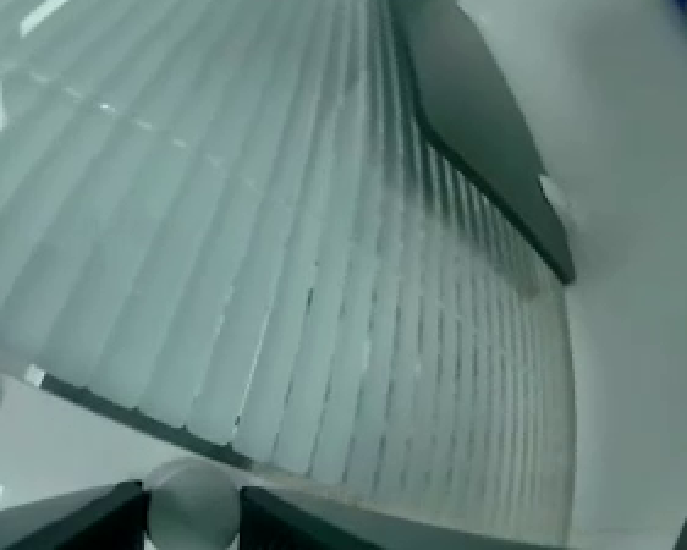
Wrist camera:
How far does the camera sit from the small round knob located at column 194, row 517?
A. 5.9 centimetres
B. 8.7 centimetres
-> B. 8.7 centimetres
Along the viewing direction, how far away is the point at column 96, row 77?
A. 3.5 centimetres
B. 7.5 centimetres
C. 33.8 centimetres
D. 15.9 centimetres
-> D. 15.9 centimetres
Please report the distance between the lens and the point at column 460, row 277.
A. 113.0 centimetres
B. 46.5 centimetres
C. 72.5 centimetres
D. 29.9 centimetres
-> D. 29.9 centimetres
